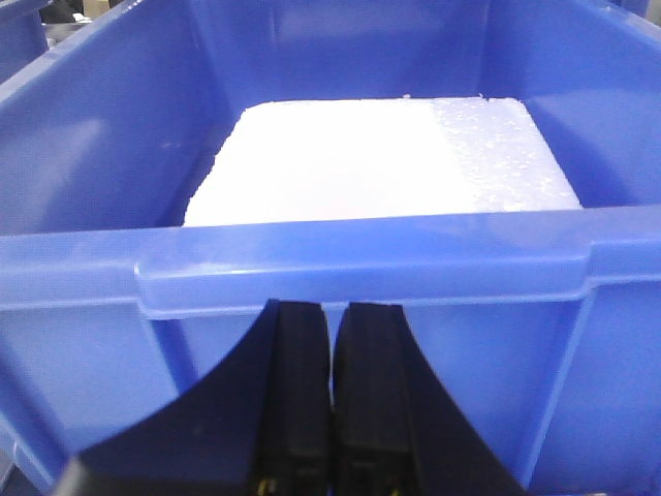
Can you tell how far the spot at pixel <160, 351> is from the camera, in centimeters? Roughly is fine. Tell me briefly. -> I'd estimate 17 centimetres.
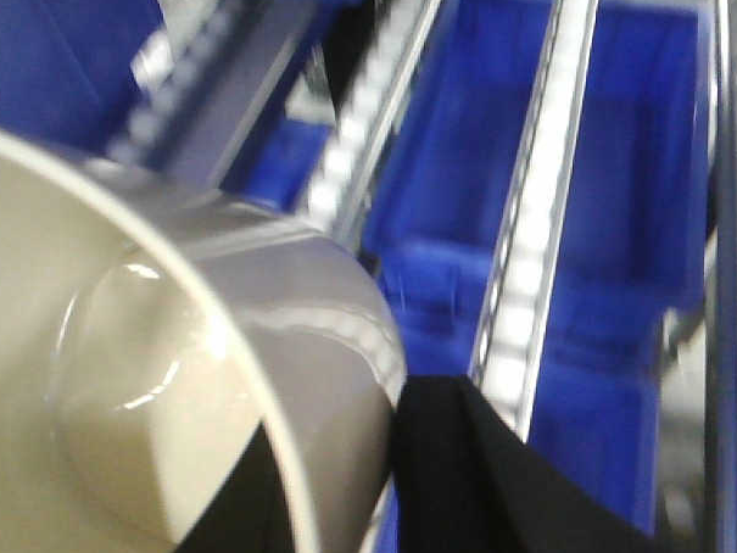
Can you tell how far the spot at pixel <130, 523> is from the camera, in centimeters? Roughly is fine. Tell me briefly. -> I'd estimate 16 centimetres.
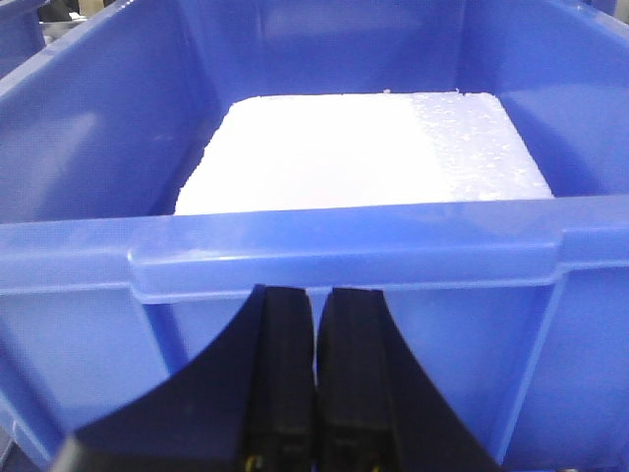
Can you tell how far the blue crate seen at <324, 266> is from the camera, in centimeters? Roughly is fine. Tell me briefly. -> I'd estimate 15 centimetres.
